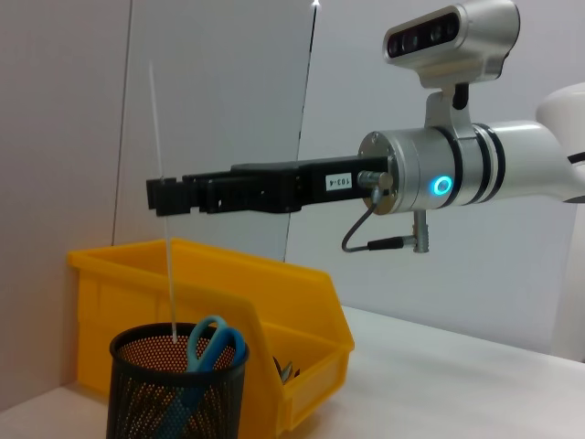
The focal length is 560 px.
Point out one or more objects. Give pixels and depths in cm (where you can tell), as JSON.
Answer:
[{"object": "holder", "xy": [178, 385], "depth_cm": 29.8}, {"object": "clear ruler", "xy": [169, 265]}]

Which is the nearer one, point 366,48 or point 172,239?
point 172,239

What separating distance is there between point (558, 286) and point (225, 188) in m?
0.594

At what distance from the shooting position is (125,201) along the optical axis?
52.7 cm

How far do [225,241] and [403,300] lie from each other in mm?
291

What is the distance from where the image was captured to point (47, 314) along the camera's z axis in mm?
462

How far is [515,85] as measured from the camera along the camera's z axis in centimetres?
75.0

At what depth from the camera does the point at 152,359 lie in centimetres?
36.7

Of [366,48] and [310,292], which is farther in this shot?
[366,48]

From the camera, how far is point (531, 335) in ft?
2.525

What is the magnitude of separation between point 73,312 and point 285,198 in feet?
0.846

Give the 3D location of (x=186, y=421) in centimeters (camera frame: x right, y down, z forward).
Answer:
(-5.4, 10.9, 30.6)

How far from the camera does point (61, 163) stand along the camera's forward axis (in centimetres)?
45.1

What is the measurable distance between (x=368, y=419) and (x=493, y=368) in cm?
23.7

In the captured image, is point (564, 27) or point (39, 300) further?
point (564, 27)

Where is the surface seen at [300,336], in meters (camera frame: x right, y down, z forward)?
(0.013, 0.106, 0.514)

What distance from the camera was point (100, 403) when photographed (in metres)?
0.468

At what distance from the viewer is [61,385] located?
0.489 metres
